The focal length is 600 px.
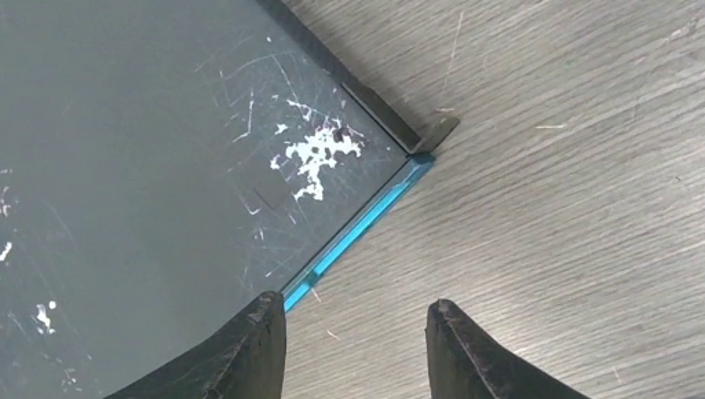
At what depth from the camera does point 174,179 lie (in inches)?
10.61

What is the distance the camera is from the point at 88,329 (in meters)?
0.29

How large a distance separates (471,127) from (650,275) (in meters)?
0.10

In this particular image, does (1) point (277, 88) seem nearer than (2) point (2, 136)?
Yes

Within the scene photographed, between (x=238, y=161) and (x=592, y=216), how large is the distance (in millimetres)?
155

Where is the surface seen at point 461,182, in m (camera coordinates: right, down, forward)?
(0.050, -0.008, 0.273)

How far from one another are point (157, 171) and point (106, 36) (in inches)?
2.52

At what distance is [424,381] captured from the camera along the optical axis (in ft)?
0.94

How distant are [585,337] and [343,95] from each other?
152mm

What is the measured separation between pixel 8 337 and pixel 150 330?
0.09 metres

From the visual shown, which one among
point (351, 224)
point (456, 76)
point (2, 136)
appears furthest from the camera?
point (2, 136)

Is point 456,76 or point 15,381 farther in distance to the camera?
point 15,381

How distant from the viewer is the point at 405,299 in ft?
0.94

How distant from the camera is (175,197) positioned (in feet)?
0.89

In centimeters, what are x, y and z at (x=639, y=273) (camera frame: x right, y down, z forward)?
(12.5, 3.2, 25.3)

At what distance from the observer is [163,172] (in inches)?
10.67

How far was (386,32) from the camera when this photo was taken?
0.28 m

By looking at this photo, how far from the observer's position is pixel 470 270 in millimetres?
276

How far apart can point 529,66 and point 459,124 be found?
0.04 metres

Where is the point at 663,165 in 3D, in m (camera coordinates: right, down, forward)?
(0.130, -0.014, 0.246)

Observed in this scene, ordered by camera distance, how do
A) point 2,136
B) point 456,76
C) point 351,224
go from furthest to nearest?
point 2,136, point 456,76, point 351,224

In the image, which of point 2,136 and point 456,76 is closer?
point 456,76

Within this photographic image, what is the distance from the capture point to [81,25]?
0.28 meters
